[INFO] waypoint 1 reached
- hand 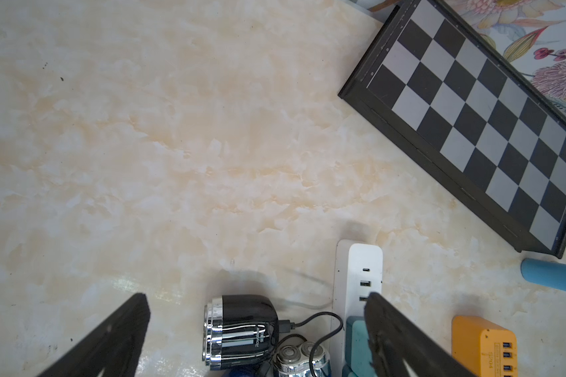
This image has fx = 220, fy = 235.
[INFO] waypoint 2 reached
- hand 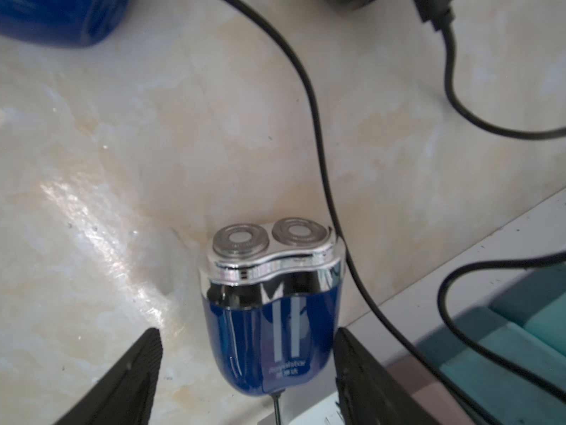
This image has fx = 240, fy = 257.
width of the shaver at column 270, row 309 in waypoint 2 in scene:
4.8 centimetres
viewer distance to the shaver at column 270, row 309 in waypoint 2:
8.0 centimetres
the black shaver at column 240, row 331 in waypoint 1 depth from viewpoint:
19.7 centimetres
